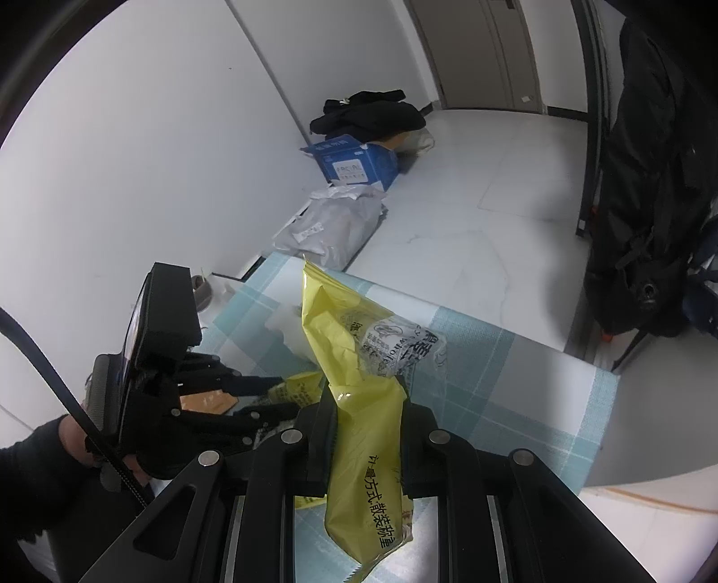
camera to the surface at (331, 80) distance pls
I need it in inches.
41.4 in
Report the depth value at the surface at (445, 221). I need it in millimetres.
948 mm
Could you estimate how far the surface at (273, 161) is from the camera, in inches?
39.5 in
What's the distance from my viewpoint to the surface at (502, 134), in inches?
49.4 in
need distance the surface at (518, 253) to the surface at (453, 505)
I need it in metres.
0.864 m
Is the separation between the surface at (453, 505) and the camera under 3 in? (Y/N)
Y
